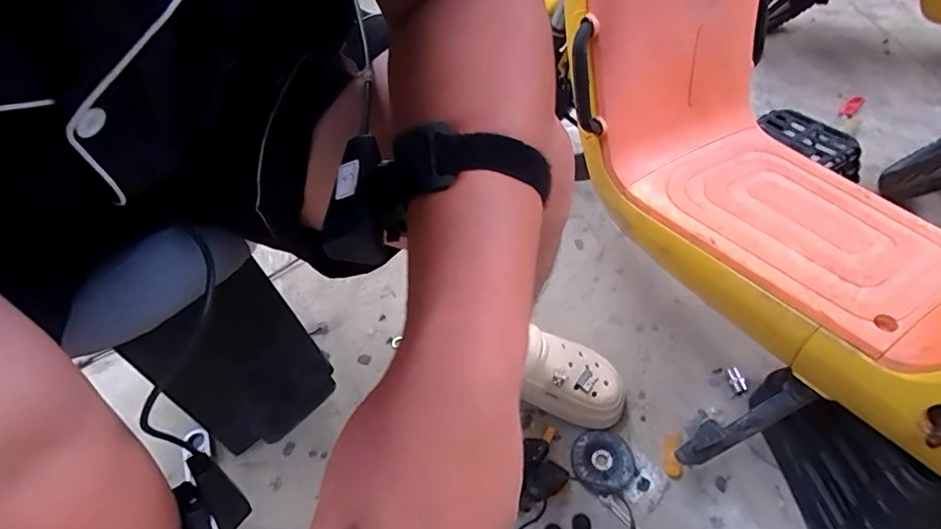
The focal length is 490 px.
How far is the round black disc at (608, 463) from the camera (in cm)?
69.5
